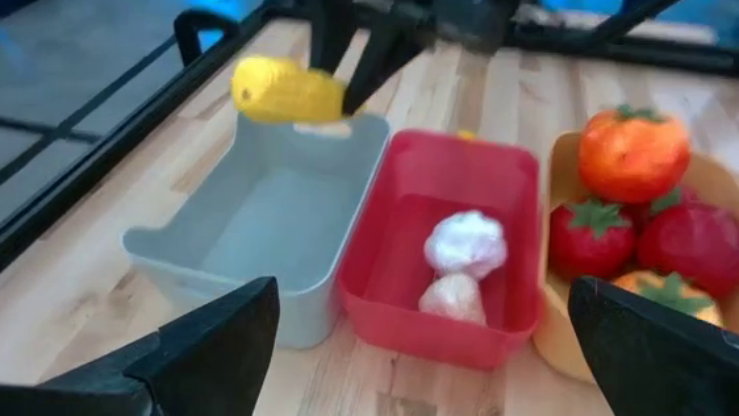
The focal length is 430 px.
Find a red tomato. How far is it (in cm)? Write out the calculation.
Pixel: (694, 241)
Edge pixels: (684, 277), (715, 207)
Size in the image = √((715 - 684)² + (277 - 207)²) = 77 px
Physical size ≈ 5.1 cm
Distance from the camera = focal length · physical size / size in the image = 430 · 5.1 / 77 = 28.5 cm
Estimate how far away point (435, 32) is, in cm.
27.4
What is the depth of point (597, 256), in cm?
30.8
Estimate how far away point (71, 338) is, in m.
0.302
